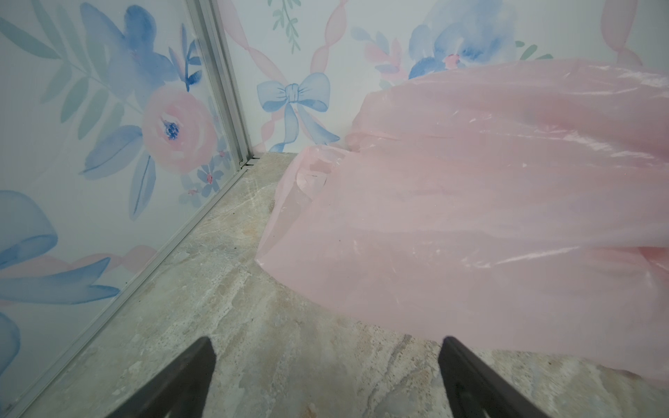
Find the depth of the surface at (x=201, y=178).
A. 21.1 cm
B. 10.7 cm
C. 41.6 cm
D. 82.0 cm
C. 41.6 cm
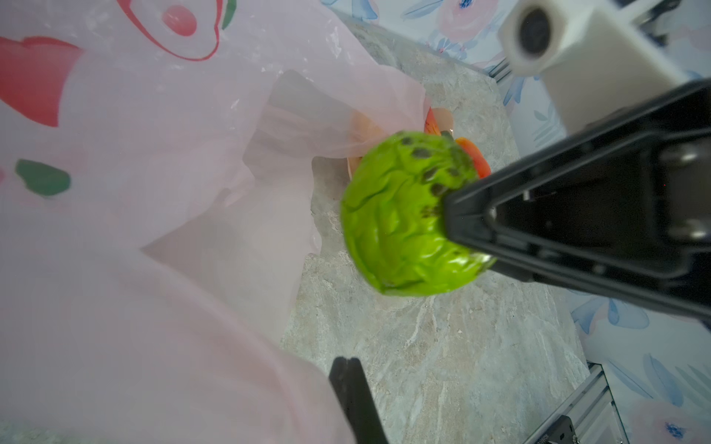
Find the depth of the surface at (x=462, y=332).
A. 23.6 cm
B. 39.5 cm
B. 39.5 cm
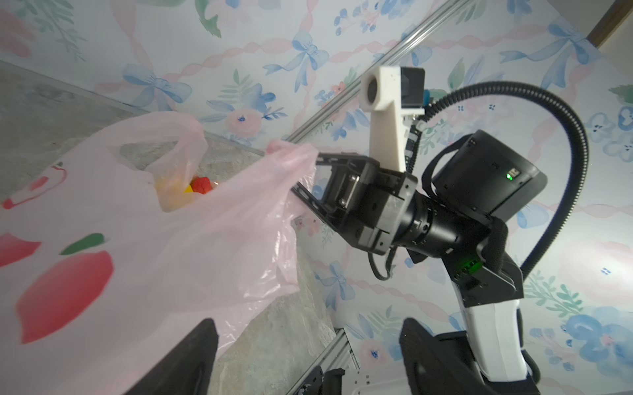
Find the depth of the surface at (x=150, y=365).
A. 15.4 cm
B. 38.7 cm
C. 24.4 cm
A. 15.4 cm
